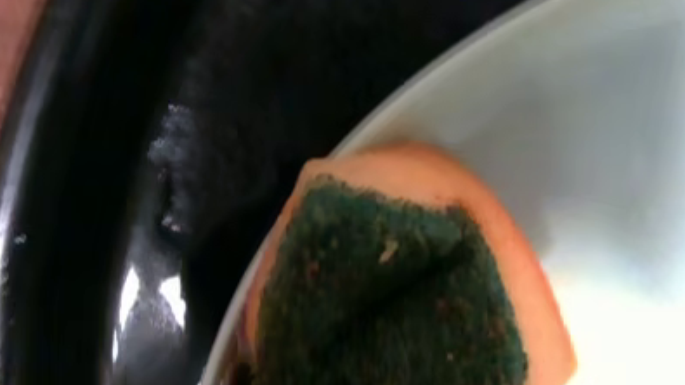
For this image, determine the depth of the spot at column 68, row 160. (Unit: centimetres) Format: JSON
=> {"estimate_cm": 9.8}
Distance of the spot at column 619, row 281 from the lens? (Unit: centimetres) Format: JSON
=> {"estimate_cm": 11.0}
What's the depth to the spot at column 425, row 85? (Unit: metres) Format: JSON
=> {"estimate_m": 0.097}
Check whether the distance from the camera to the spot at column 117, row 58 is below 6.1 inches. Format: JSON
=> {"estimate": true}
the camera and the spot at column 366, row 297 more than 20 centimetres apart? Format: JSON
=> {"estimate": false}
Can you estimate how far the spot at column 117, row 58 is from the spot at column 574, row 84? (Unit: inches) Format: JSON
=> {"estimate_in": 3.2}
